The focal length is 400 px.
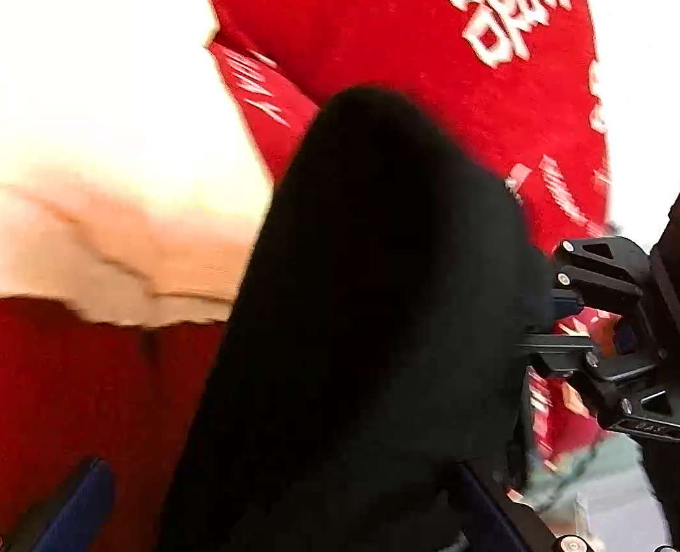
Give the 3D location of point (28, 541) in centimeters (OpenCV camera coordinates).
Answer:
(-6.2, 5.2, 4.8)

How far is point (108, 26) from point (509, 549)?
28.0cm

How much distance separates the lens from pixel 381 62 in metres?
0.468

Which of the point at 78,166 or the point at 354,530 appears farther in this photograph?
the point at 78,166

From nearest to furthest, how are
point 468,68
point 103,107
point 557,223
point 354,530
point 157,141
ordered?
point 354,530, point 103,107, point 157,141, point 468,68, point 557,223

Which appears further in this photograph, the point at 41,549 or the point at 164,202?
the point at 164,202

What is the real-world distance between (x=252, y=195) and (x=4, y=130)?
142 millimetres

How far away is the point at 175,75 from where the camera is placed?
20.3cm

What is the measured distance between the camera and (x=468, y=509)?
0.090 m

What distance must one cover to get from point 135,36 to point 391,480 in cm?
25.5

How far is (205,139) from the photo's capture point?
7.84 inches

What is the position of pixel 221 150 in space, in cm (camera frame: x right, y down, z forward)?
(-6.3, -7.2, 20.9)

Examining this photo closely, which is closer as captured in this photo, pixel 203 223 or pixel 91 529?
pixel 91 529

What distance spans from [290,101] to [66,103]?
283 millimetres

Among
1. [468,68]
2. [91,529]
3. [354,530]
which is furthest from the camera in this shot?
[468,68]

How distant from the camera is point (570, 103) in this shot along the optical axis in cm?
67.0

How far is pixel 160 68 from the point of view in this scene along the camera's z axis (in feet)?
0.630

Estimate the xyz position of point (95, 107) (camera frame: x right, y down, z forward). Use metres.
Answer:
(-0.097, -0.076, 0.134)

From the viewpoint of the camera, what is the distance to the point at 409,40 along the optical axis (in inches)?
17.81

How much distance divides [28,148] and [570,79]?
832 mm

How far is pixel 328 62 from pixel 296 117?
0.509 ft

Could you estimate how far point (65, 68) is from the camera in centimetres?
12.6

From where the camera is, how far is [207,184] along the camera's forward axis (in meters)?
0.185
